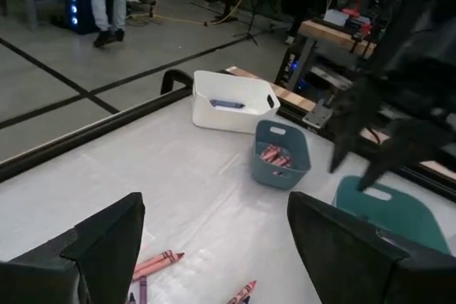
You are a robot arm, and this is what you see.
Input: If this shot were displayed mirrored, like a selfie preview, is the red crayon at x=242, y=294 on the left or right of the pink crayon at x=167, y=253?
Output: left
Input: If I nudge the red crayon at x=242, y=294 horizontally to decrease its separation from the gripper, does it move left or right?
Output: left
